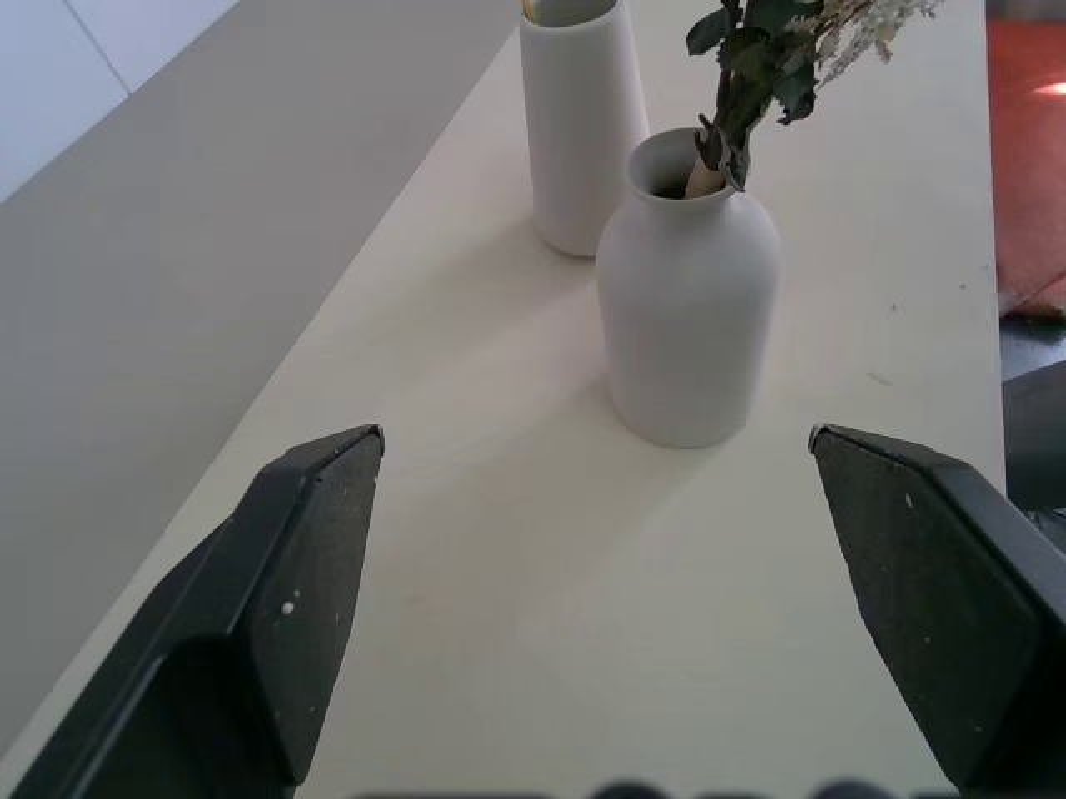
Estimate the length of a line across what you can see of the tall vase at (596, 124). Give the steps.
Actual size ≈ 6.5 cm
Edge pixels: (529, 130), (645, 121)
Size in the image = √((645 - 529)² + (130 - 121)²) = 116 px
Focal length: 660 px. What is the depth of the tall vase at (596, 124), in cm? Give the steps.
Distance from the camera = focal length × actual size / size in the image = 660 × 6.5 / 116 = 37.0 cm
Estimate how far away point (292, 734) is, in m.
0.068
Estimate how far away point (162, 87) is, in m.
0.680
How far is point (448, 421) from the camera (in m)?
0.366
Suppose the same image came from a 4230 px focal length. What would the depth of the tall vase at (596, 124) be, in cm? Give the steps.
Distance from the camera = focal length × actual size / size in the image = 4230 × 6.5 / 116 = 237.0 cm
